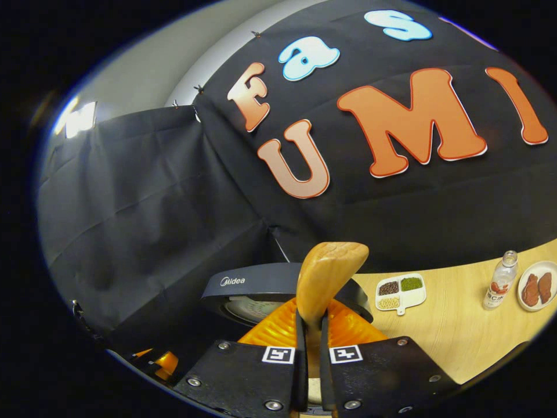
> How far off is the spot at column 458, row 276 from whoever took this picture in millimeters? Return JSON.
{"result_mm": 321}
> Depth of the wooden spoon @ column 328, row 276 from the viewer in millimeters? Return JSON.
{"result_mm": 88}
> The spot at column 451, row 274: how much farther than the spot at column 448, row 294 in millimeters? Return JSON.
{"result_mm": 54}
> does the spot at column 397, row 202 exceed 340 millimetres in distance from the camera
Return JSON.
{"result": true}
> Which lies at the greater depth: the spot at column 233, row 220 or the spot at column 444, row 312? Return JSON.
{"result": "spot at column 233, row 220"}
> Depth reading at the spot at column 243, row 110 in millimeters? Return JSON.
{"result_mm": 689}
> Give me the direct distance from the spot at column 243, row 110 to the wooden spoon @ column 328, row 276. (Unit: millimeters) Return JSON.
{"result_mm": 817}
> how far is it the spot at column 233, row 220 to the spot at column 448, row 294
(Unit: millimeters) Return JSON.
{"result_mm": 1006}
